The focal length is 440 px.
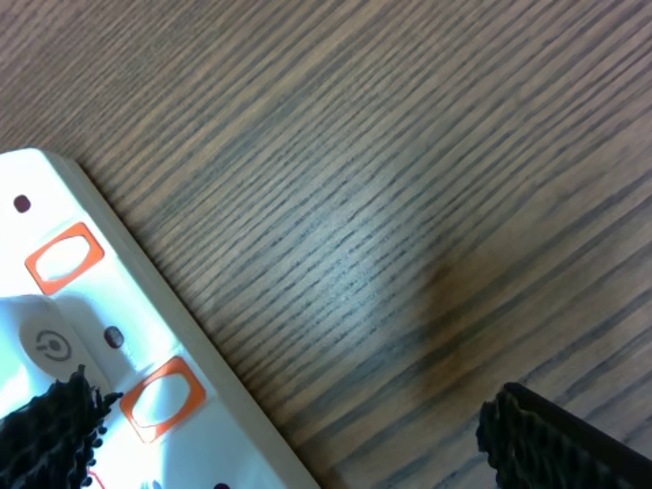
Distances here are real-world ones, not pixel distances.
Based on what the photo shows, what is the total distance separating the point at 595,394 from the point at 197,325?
0.407ft

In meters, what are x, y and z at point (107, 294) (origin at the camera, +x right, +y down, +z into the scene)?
(-0.068, 0.015, 0.133)

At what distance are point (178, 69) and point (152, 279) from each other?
7.8 centimetres

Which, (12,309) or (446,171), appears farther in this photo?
(446,171)

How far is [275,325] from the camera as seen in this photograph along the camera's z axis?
5.76 inches

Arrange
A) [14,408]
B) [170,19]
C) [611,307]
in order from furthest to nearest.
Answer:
[170,19], [611,307], [14,408]

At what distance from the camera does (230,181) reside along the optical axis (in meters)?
0.153

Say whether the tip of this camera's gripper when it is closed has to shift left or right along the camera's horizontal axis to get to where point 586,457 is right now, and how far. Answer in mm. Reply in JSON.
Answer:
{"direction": "right", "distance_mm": 44}

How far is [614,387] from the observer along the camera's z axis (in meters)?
0.127

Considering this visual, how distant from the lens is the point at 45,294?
0.438 ft

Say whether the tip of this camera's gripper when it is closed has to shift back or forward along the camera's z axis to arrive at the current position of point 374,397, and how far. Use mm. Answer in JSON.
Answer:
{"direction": "forward", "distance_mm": 44}

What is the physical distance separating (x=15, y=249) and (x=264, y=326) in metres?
0.085

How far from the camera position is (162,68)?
0.530ft

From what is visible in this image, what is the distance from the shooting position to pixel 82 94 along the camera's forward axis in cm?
16.8

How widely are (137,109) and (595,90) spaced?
15.4 centimetres

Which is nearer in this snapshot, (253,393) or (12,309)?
(12,309)

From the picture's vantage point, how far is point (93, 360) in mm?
116

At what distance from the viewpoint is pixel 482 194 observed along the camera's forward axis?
0.450 ft

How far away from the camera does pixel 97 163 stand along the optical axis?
6.46 inches

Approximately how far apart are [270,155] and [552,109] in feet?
0.292

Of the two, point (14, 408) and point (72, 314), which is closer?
point (14, 408)

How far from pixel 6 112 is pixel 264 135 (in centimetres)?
11.4

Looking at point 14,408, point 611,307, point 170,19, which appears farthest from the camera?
point 170,19

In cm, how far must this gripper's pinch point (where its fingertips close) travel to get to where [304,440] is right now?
5.5

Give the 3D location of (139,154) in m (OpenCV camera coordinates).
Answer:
(-0.070, -0.034, 0.161)

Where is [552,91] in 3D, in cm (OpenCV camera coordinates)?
(6.8, -4.6, 13.6)

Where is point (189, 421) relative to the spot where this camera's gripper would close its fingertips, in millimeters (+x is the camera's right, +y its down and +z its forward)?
(-35, 17, 30)
